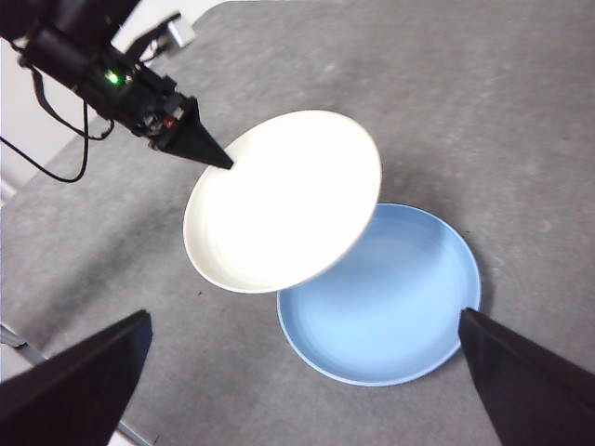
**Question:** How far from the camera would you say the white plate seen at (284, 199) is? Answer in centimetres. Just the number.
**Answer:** 40.7

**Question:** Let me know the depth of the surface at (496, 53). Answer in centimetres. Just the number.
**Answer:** 59.4

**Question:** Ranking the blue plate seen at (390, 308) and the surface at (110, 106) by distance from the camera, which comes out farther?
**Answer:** blue plate seen at (390, 308)

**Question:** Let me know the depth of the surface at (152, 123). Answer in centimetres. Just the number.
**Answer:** 37.5

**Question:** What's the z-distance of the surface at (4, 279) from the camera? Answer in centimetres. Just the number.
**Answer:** 61.9

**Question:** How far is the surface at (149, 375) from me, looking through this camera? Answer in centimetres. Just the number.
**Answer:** 45.5

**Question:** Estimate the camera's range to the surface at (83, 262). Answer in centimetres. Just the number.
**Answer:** 59.0

